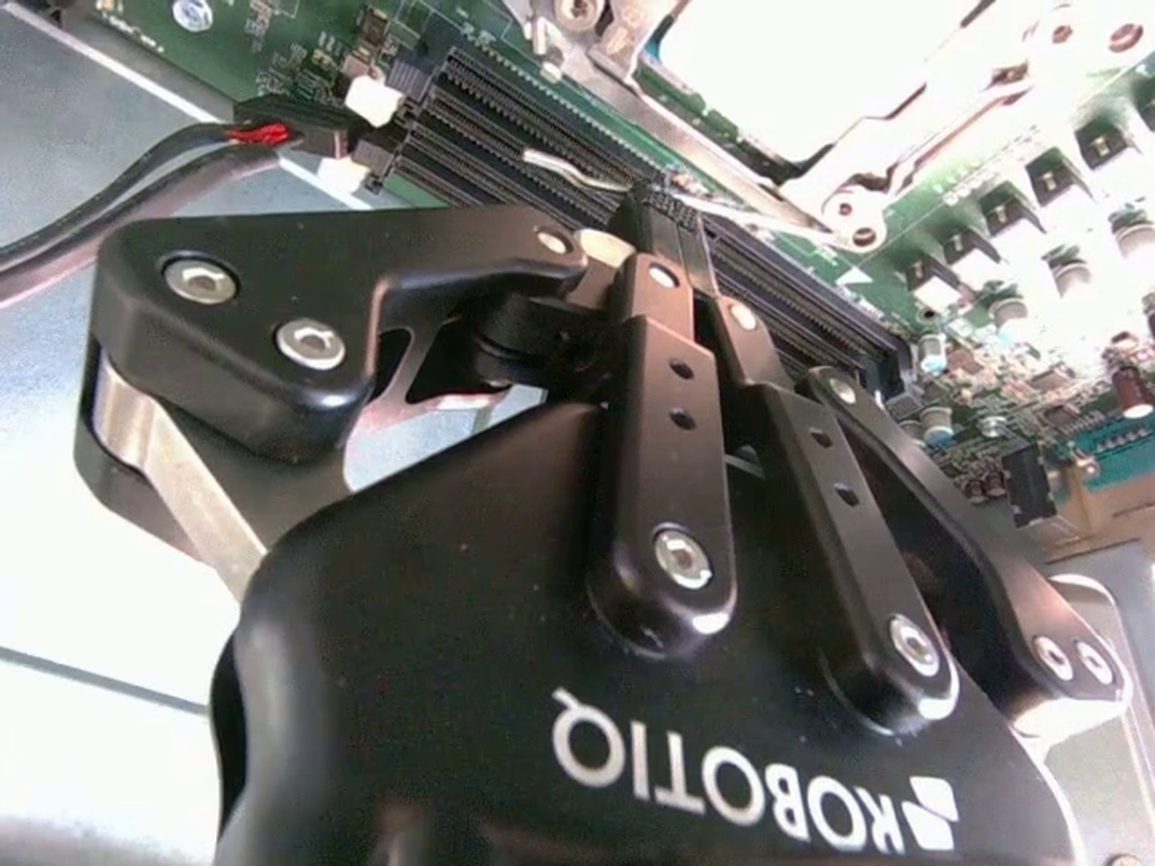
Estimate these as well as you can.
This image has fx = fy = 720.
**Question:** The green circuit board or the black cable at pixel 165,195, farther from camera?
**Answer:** The green circuit board.

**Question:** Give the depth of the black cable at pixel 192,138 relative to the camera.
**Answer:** 0.131 m.

